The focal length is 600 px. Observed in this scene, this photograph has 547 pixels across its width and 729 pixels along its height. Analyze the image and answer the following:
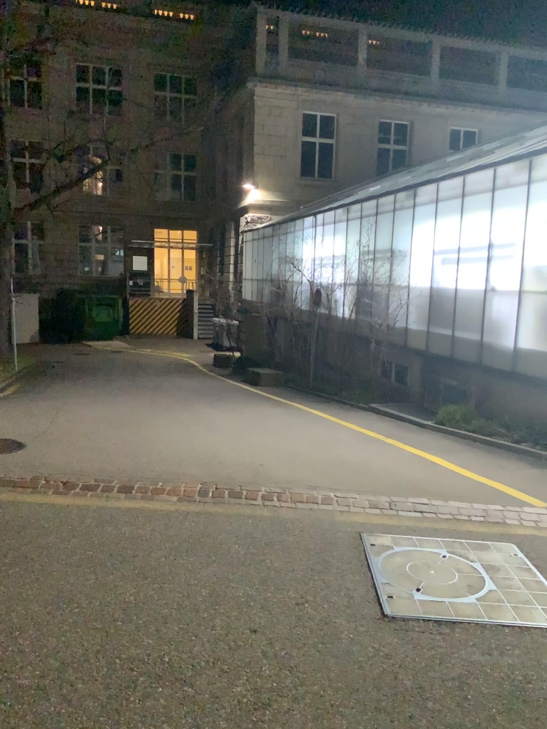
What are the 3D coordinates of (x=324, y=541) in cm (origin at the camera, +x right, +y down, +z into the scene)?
(36, 126, 412)

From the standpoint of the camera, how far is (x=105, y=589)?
10.8ft

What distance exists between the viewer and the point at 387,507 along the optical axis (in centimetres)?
477

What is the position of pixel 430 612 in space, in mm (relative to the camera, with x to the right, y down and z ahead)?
(846, 1372, 3244)

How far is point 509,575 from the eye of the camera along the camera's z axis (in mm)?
3734

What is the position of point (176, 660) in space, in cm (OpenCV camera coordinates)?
(-43, 137, 272)

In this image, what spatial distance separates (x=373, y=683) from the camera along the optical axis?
8.68 feet

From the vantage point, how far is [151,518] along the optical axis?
4.32 metres

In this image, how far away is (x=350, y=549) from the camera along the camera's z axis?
13.1 feet

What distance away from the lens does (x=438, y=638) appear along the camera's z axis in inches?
119

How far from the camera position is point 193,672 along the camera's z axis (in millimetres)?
2652

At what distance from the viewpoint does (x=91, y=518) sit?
4.24 metres

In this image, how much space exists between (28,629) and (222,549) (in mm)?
1320

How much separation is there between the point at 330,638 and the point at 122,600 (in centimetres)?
110
